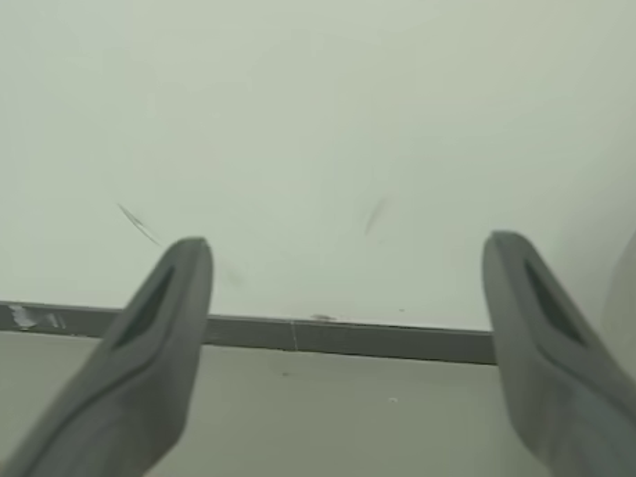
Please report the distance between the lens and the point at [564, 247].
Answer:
About 0.63 meters.
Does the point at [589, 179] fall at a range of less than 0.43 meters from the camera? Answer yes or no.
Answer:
no
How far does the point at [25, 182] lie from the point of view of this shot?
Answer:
Depth: 0.74 meters.
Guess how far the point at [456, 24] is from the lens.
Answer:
About 0.53 meters.
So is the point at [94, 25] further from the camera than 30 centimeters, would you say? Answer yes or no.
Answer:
yes
